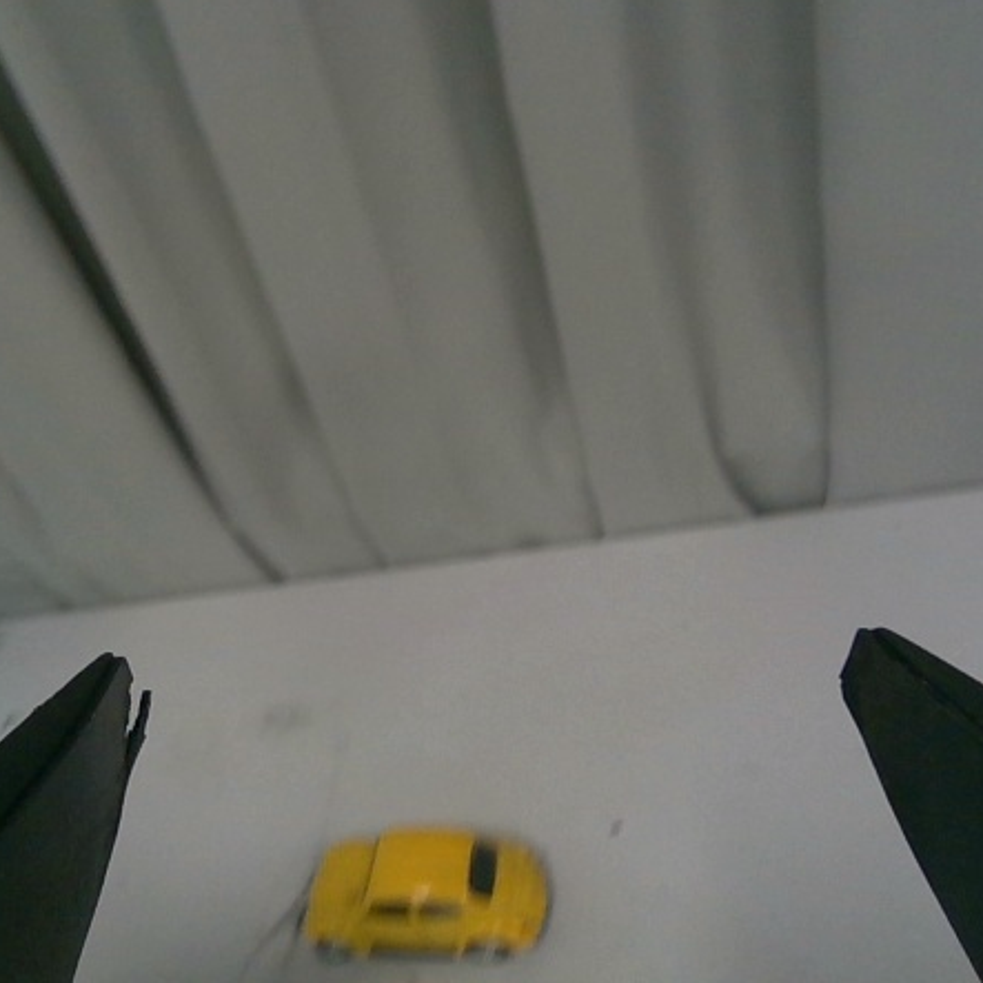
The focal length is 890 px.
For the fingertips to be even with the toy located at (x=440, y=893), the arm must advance 138 mm.
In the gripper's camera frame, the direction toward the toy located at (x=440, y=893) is down.
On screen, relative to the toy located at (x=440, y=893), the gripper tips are higher.
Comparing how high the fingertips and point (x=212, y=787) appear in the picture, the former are higher.
